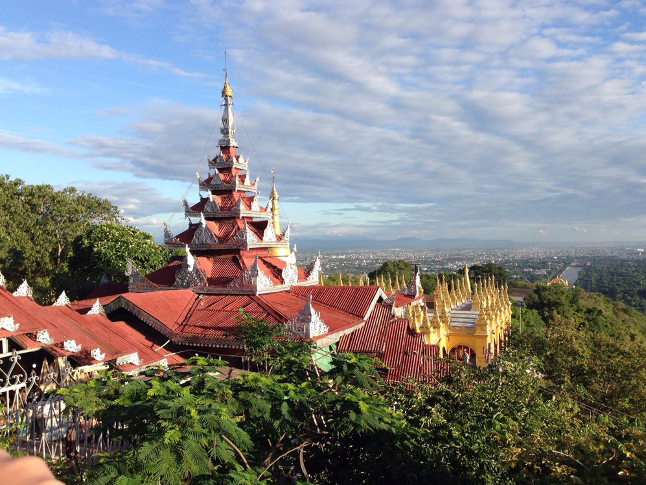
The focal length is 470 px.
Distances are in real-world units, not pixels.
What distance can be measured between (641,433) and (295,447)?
4.70 m

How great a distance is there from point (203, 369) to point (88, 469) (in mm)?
2819

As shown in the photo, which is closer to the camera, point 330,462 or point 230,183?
point 330,462

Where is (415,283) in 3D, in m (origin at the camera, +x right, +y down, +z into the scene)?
(4.50, 2.02, 22.77)

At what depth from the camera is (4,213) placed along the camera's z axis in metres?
27.1

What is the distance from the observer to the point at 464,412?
23.2 ft

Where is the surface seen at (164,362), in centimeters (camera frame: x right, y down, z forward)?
(-396, 300, 1165)

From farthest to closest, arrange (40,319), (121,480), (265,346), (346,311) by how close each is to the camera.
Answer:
(346,311) → (265,346) → (40,319) → (121,480)

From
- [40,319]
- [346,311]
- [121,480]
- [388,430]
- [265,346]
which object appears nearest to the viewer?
[121,480]

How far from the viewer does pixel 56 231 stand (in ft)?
96.6

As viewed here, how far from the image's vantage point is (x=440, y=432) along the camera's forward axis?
6.36 metres

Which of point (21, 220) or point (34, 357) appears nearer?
point (34, 357)

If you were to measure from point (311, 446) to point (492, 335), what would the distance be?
13379mm

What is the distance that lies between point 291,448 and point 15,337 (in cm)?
578

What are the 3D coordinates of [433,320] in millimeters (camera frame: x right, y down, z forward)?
(3933, 2774, 16518)

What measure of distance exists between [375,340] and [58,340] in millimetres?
8708

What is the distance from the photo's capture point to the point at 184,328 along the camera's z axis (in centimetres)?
1346

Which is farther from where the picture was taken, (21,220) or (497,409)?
(21,220)

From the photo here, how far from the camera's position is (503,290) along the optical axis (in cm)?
2449

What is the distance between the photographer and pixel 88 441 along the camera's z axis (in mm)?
7188

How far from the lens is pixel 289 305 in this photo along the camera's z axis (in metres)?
14.9

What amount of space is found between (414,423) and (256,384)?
2.58 meters

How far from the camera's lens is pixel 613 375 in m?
16.1
